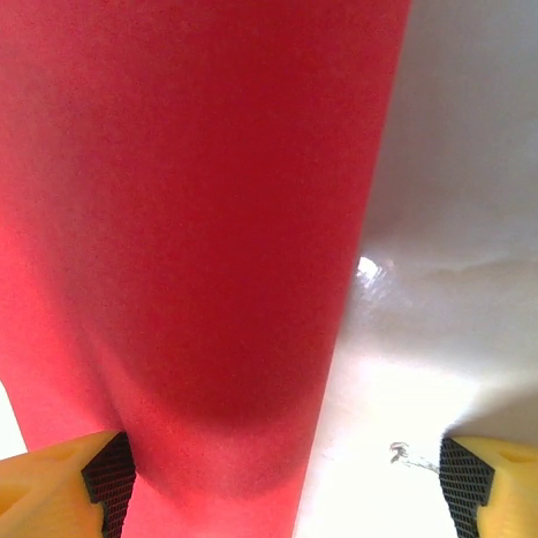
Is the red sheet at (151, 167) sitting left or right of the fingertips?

Left

